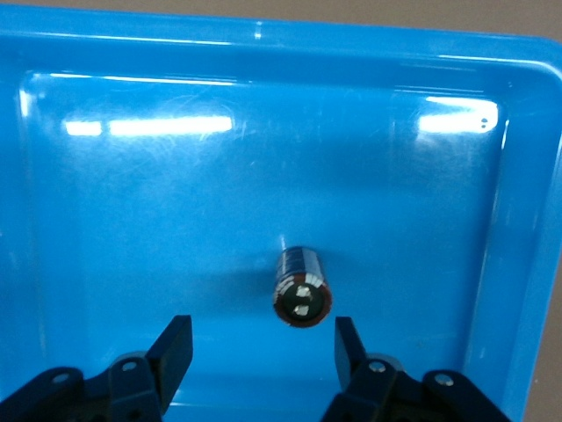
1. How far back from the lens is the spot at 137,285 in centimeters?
21.9
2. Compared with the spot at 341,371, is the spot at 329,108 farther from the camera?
yes
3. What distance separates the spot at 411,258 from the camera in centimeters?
21.9
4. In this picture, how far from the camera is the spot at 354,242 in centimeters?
21.6
